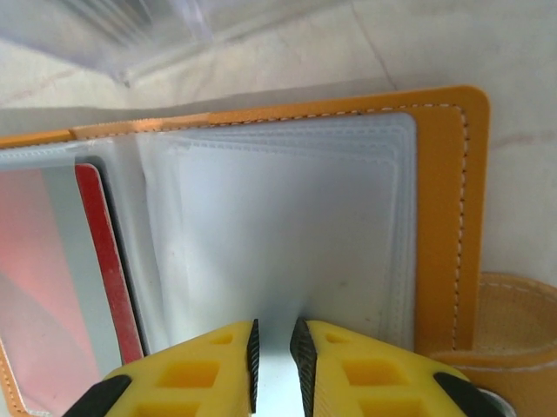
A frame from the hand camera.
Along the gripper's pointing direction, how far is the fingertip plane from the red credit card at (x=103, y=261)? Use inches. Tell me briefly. I'd say 0.6 inches.
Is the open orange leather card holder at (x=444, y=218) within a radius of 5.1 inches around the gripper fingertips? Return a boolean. True
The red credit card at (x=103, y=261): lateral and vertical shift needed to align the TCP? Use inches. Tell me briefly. Jog 2.0 inches left and 0.6 inches up.
